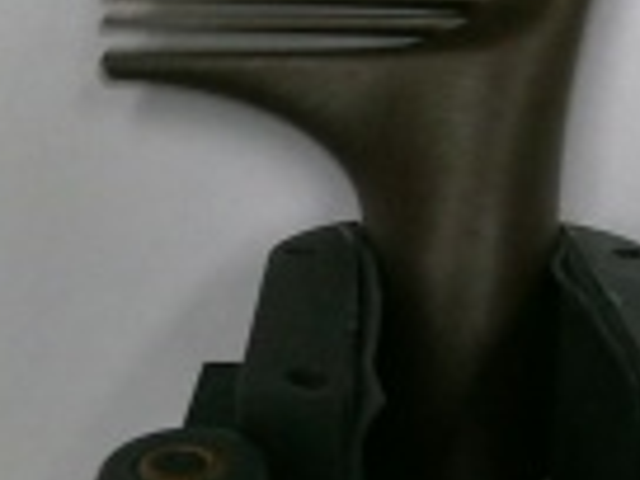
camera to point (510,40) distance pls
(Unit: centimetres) 9 centimetres
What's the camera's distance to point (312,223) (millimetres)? 103 millimetres
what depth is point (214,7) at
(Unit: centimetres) 10 centimetres
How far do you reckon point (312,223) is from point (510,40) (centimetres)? 3 centimetres
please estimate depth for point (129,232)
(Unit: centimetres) 10 centimetres
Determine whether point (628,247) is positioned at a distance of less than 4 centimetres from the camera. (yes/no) No
